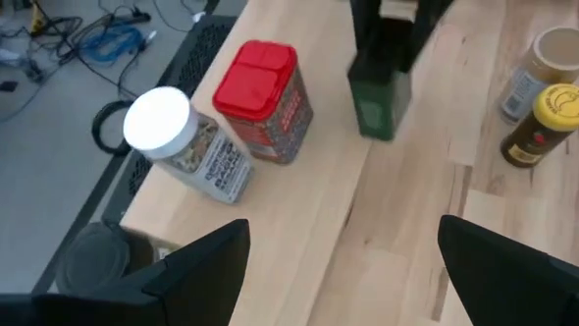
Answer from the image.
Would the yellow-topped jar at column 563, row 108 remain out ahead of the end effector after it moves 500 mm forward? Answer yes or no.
No

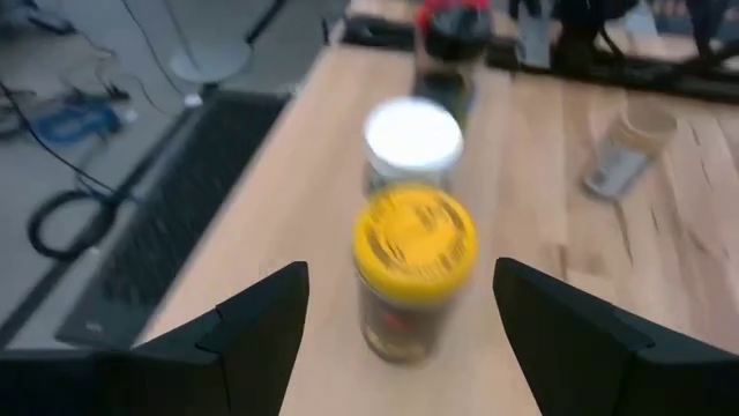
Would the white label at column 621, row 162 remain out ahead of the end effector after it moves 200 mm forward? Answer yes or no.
Yes

